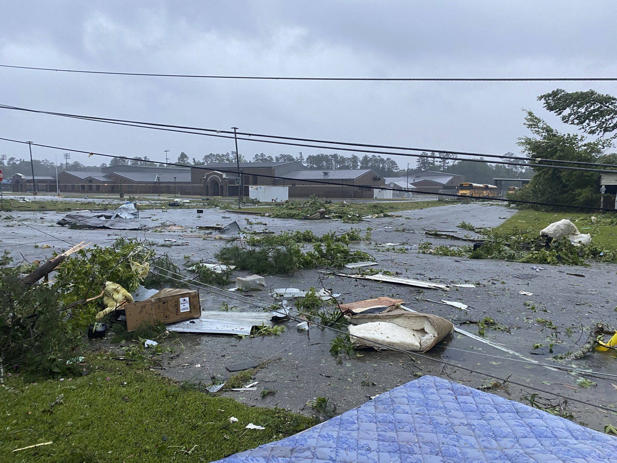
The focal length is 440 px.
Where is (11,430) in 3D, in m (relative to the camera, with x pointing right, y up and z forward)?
(-2.28, -1.52, 3.40)

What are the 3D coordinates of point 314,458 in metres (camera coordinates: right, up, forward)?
(0.03, -1.33, 2.60)

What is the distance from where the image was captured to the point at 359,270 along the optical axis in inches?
445

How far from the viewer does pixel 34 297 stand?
4.63 m

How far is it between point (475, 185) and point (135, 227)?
188ft

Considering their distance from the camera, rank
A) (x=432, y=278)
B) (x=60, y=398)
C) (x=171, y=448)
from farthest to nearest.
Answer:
1. (x=432, y=278)
2. (x=60, y=398)
3. (x=171, y=448)

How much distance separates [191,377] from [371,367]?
6.74 feet

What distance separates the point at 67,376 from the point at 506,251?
13002 millimetres

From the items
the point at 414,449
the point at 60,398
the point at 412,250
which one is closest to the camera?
the point at 414,449

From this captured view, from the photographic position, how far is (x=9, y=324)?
4484 millimetres

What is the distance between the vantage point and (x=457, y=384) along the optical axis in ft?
11.8

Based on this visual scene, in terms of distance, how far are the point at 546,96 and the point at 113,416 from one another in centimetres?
3981

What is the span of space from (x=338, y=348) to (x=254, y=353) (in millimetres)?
1079

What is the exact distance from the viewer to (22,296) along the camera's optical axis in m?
4.54

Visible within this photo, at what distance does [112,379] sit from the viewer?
4590 millimetres

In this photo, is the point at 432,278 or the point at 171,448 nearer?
the point at 171,448

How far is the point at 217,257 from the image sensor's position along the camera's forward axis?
1220 centimetres

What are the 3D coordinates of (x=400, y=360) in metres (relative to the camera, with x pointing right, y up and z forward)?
(1.12, -1.57, 5.39)

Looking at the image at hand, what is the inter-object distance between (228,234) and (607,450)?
17.4 meters

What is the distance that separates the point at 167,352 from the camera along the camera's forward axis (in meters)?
5.64

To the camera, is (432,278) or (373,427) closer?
(373,427)

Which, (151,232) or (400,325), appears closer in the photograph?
(400,325)

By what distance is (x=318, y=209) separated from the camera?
32469 mm
